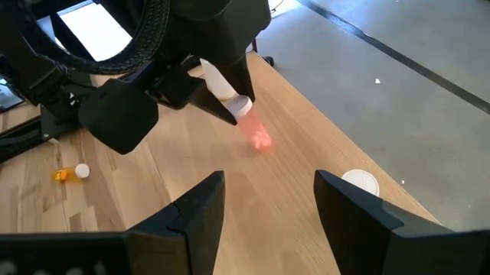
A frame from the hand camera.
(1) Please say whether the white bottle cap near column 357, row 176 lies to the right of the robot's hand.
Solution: Yep.
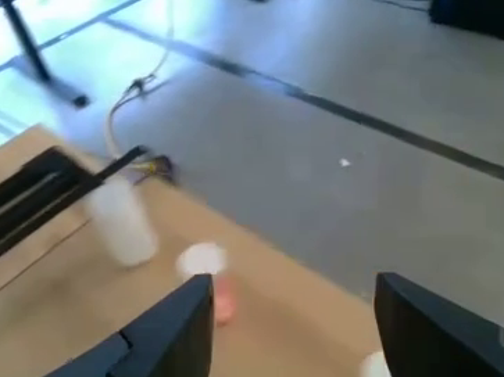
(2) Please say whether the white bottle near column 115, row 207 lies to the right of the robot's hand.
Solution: Nope.
